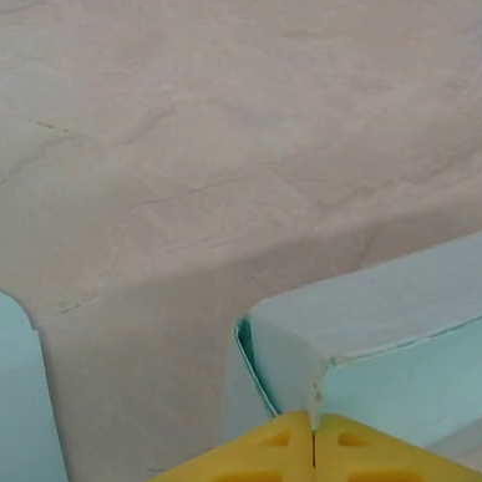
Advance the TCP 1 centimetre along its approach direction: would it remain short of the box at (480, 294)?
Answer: Yep
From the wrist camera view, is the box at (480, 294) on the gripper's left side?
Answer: Nope
